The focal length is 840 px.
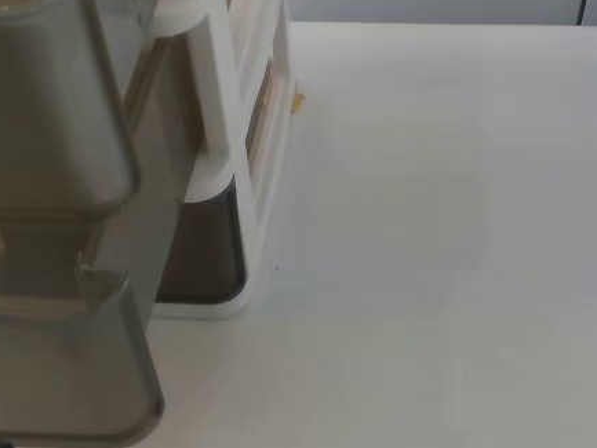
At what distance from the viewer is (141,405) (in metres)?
0.276

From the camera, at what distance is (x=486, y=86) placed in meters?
0.568

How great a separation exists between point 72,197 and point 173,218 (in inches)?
3.70

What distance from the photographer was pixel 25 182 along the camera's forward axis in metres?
0.242

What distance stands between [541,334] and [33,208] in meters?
0.282

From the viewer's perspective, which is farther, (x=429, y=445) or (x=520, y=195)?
(x=520, y=195)

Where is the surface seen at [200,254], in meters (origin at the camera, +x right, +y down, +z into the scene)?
(-0.047, 0.015, 0.405)

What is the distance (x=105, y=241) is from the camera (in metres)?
0.252

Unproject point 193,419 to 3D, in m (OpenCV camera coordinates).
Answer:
(-0.051, 0.095, 0.408)

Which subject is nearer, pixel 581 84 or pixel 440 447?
pixel 440 447

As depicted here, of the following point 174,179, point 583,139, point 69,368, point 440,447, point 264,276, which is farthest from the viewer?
point 583,139

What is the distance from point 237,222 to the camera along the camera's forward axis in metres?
0.401

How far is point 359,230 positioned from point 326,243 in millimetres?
21

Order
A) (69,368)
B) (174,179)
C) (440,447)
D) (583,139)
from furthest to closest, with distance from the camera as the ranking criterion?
(583,139) → (440,447) → (174,179) → (69,368)

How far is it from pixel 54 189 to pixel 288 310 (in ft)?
0.733

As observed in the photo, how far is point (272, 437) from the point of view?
0.400 m

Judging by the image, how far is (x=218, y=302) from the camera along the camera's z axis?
1.426 feet

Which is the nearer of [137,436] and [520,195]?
[137,436]

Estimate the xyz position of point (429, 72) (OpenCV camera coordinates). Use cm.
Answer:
(9.0, -10.4, 57.9)

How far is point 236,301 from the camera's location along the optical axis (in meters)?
0.436

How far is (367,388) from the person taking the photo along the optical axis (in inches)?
16.38

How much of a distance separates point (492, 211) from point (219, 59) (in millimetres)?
213
